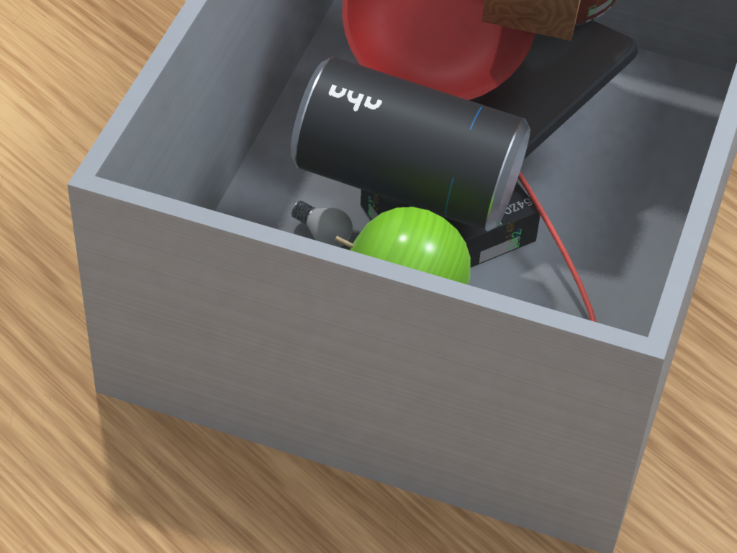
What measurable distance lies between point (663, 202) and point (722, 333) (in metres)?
0.104

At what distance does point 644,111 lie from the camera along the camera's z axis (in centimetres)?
115.5

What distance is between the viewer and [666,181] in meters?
1.115

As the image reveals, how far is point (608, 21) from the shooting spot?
1.187 m

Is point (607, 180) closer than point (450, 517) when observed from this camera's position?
No

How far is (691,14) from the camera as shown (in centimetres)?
115.9

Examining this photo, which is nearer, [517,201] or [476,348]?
[476,348]

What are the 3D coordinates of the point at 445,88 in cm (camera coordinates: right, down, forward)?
(4.6, -11.1, 104.6)

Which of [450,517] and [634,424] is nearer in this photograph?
[634,424]

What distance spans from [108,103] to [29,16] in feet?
0.335

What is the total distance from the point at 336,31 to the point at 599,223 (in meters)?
0.235

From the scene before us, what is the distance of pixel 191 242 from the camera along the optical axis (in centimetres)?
86.7

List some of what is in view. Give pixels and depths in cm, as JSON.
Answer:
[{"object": "can", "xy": [409, 142], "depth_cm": 96.4}]

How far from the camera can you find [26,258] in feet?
3.476

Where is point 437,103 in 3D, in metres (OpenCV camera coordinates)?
(0.038, -0.095, 0.973)

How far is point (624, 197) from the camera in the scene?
110.5 cm

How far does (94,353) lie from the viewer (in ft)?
3.180

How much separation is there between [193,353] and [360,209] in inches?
7.69
